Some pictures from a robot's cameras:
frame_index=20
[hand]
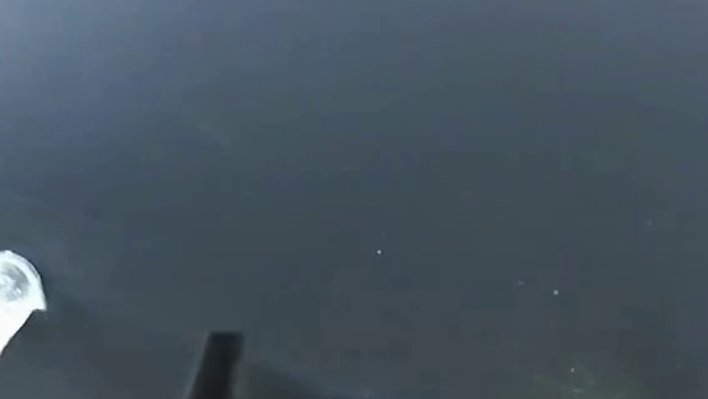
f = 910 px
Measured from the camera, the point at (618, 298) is 0.610 metres away.
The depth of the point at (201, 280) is 0.624 metres.
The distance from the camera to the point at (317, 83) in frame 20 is 0.582 metres.
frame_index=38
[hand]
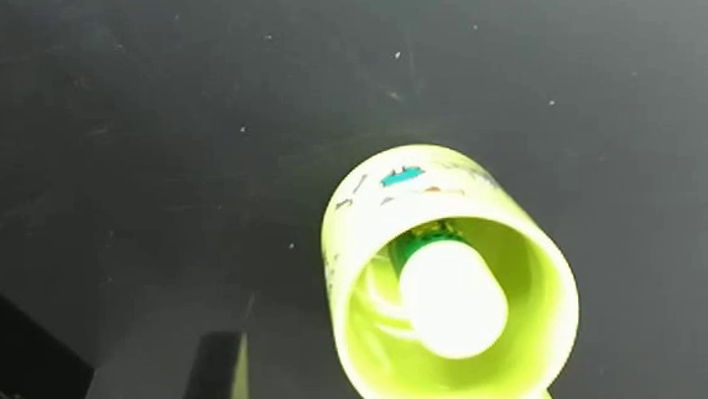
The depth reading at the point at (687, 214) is 0.418 metres.
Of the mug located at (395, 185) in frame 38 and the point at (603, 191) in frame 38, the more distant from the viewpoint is the point at (603, 191) in frame 38.
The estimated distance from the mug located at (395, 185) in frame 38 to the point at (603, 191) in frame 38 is 0.116 metres.
